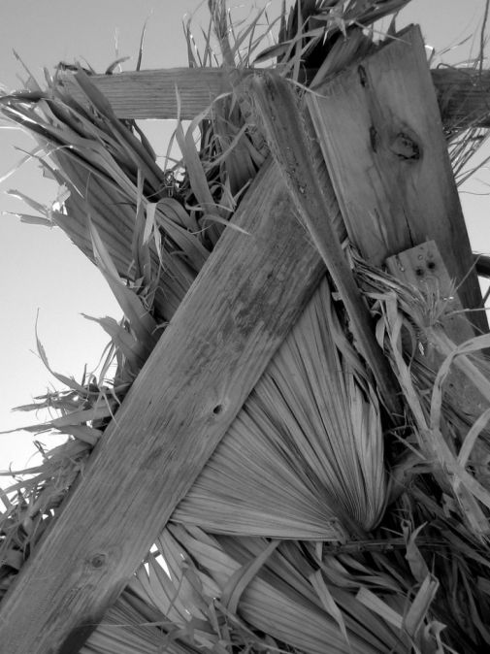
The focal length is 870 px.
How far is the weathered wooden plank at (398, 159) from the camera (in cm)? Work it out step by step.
Edge pixels: (398, 33), (476, 331)
Real span ≈ 18.9 cm
Span in the image = √((476 - 398)² + (331 - 33)²) = 308 px
Distance from the camera = focal length · real span / span in the image = 870 · 18.9 / 308 = 53.4 cm
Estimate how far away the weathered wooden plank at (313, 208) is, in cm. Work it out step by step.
Edge pixels: (263, 71), (390, 414)
Real span ≈ 22.1 cm
Span in the image = √((390 - 263)² + (414 - 71)²) = 366 px
Distance from the camera = focal length · real span / span in the image = 870 · 22.1 / 366 = 52.5 cm
